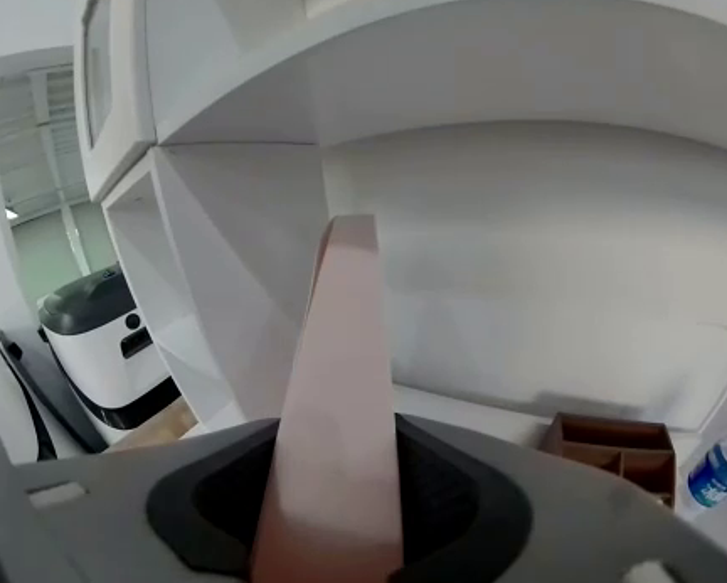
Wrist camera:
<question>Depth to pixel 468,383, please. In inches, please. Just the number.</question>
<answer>17.5</answer>
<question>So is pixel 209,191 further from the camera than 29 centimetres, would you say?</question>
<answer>no</answer>
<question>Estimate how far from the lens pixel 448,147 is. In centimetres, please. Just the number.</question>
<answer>31.0</answer>
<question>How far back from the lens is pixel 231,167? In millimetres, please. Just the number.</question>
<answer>214</answer>
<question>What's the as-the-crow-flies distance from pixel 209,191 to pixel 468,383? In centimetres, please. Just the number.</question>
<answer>49.2</answer>
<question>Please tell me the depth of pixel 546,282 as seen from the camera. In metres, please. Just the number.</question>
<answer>0.318</answer>
